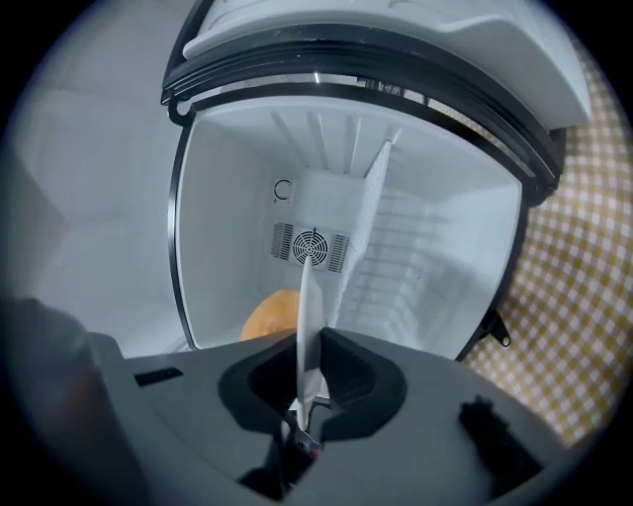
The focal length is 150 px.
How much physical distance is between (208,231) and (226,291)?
13.7 centimetres

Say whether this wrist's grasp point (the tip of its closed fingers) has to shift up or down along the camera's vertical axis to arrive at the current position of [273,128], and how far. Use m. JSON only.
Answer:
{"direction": "up", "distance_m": 0.208}

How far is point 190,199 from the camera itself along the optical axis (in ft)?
0.52

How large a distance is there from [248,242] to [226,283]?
0.334 ft

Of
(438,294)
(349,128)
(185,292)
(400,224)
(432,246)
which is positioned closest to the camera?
(349,128)

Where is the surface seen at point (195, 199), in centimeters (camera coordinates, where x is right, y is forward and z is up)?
(-16.8, 16.4, 7.3)

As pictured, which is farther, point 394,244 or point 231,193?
point 394,244

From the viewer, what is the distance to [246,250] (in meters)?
0.32

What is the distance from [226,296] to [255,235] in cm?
15.5

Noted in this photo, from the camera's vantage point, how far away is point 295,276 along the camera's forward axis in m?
0.37

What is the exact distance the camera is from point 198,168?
15.2cm

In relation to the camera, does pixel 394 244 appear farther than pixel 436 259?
Yes

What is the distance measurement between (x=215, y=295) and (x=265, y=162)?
0.29m

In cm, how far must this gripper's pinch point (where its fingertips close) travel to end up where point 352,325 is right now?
30.8

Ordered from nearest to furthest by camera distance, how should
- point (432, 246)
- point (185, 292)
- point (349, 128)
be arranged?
point (349, 128) < point (185, 292) < point (432, 246)

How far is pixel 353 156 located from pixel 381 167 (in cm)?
6.7

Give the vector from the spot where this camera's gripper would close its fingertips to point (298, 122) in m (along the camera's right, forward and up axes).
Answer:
(-0.015, 0.027, 0.198)

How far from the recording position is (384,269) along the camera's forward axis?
1.108 feet

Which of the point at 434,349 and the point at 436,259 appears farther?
the point at 436,259

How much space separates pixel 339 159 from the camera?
0.22 meters

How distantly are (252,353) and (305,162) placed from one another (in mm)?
298

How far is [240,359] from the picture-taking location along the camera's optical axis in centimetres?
5.5

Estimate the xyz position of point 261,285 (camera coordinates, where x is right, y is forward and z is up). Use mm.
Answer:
(-152, 385, -88)

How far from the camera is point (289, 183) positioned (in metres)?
0.32

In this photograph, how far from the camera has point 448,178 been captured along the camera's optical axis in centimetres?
15.9

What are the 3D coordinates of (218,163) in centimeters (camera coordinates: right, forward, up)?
(-14.7, 17.7, 13.2)

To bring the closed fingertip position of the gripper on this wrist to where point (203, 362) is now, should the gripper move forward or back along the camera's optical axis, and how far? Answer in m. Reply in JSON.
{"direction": "back", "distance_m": 0.062}
